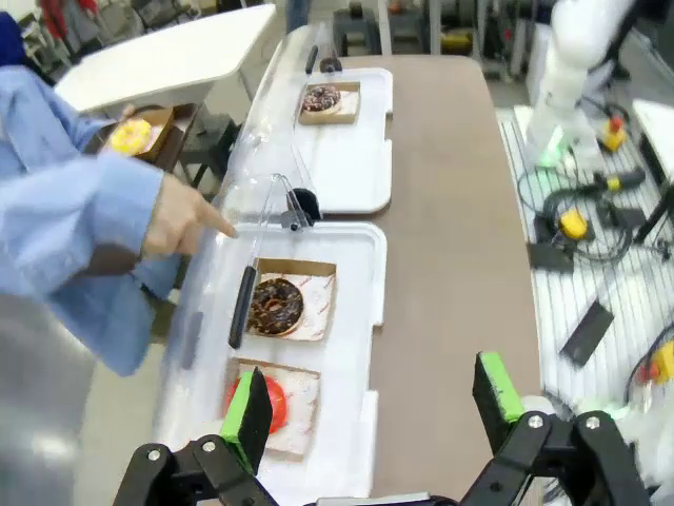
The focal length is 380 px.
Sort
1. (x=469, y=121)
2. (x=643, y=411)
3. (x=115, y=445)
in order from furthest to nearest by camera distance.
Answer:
1. (x=115, y=445)
2. (x=469, y=121)
3. (x=643, y=411)

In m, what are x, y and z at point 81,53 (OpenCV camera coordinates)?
(-2.182, -1.756, 2.410)

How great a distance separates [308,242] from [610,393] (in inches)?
25.51

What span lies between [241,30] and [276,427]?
1.34m

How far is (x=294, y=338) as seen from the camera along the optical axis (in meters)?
0.57

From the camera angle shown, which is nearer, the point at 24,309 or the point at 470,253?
the point at 470,253

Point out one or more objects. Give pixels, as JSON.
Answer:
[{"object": "red donut", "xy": [275, 399]}]

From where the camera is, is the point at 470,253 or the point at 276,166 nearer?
the point at 276,166

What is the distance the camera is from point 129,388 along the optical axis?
1.49 metres

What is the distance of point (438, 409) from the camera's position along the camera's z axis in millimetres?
498

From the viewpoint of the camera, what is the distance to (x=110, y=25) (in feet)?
10.82

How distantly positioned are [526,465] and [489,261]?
0.57 meters

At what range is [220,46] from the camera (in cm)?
117.1

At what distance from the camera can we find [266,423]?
12.8 centimetres

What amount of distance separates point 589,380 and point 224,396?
65.4cm

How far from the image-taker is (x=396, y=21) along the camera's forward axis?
226.5 cm

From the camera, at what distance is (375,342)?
1.845ft

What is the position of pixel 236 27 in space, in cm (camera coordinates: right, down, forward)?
(-38.2, -88.2, 124.7)
